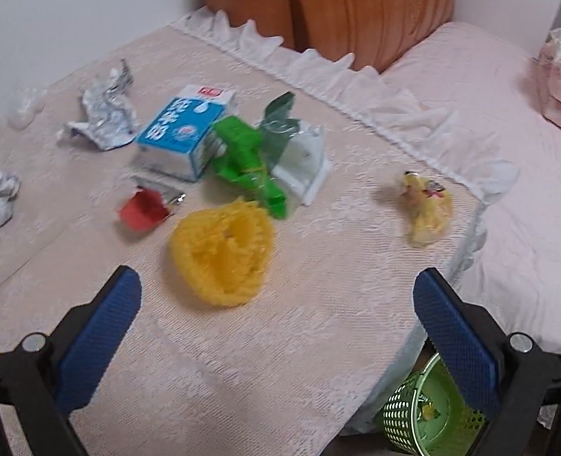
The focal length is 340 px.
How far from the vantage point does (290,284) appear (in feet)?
0.88

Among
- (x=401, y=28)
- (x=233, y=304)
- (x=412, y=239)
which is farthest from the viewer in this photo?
(x=401, y=28)

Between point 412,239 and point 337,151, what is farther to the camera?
point 337,151

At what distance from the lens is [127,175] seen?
330 millimetres

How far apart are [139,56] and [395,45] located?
842mm

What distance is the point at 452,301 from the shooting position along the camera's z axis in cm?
8.8

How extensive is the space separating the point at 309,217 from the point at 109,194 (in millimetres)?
203

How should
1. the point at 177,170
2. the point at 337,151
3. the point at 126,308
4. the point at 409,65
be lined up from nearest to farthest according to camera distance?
the point at 126,308 < the point at 177,170 < the point at 337,151 < the point at 409,65

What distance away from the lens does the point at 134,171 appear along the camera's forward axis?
33.2 cm

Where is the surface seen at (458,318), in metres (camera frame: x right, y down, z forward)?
(0.049, 0.027, 0.082)

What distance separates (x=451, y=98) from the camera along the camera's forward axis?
0.94 m

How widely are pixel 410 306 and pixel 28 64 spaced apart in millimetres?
594

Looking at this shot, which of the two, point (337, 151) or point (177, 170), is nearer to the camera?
point (177, 170)

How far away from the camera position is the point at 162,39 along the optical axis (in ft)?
1.62

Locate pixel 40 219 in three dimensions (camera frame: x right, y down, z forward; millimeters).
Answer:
(-253, 0, 293)

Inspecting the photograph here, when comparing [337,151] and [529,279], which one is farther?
[529,279]

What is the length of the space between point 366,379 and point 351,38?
0.76m

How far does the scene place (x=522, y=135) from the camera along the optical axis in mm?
875

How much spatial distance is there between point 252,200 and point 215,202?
3.5cm

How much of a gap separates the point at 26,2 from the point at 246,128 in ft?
1.35

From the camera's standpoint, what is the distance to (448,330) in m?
0.09

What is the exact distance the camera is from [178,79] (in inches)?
16.74

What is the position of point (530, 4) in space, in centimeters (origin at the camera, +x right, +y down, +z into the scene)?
(128.5, -105.7, 105.8)
